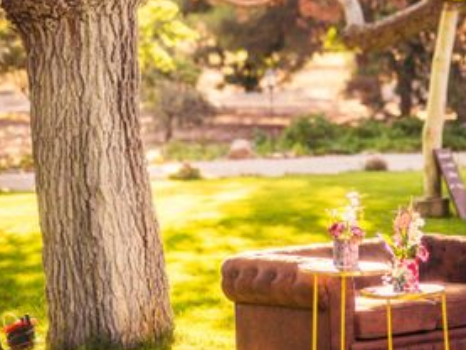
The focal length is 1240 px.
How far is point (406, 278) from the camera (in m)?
7.672
